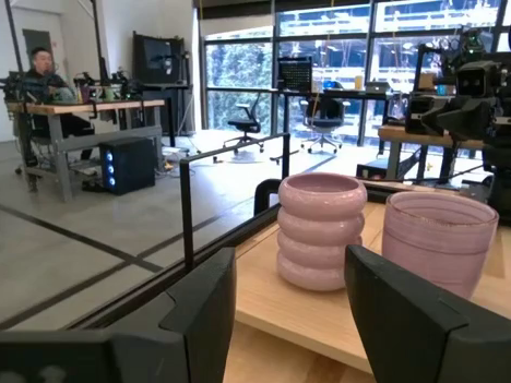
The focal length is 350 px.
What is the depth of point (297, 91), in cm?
355.2
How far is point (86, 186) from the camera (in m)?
3.17
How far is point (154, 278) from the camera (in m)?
0.42
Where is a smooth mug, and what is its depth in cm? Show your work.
Position in the image: (439, 240)
Edges: (385, 218), (486, 255)
Size in the image = √((486 - 385)² + (255 - 218)²) = 108 px
Real size ≈ 8.4 cm
Depth = focal length · real size / size in the image = 350 · 8.4 / 108 = 27.2 cm
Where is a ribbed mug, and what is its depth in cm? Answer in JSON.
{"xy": [321, 228], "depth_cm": 33.0}
